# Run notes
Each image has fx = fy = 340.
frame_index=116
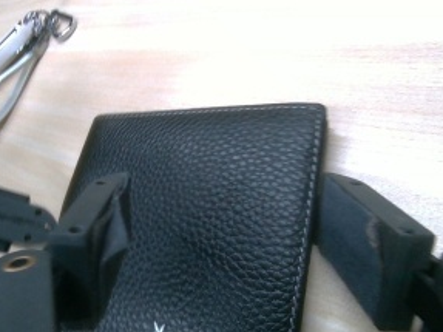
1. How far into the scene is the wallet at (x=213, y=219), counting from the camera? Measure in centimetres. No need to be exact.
12
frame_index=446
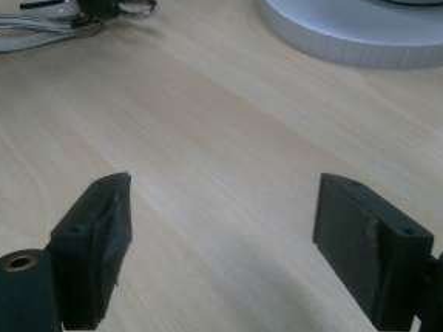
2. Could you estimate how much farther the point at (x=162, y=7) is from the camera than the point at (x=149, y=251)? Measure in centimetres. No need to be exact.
11
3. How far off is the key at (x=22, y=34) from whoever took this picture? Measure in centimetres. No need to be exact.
25
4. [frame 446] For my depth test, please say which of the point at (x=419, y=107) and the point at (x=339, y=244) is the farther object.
point at (x=419, y=107)
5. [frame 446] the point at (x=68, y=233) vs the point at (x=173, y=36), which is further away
point at (x=173, y=36)
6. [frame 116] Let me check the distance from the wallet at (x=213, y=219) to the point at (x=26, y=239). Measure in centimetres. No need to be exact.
9
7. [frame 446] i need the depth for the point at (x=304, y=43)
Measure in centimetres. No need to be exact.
21
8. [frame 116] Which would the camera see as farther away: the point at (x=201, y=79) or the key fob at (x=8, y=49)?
key fob at (x=8, y=49)
